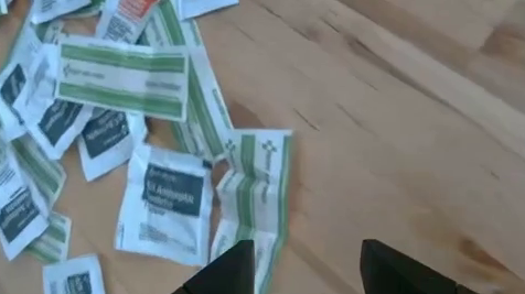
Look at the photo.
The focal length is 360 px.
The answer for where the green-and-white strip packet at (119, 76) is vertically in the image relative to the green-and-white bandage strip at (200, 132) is up.
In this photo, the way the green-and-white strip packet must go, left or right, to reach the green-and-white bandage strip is right.
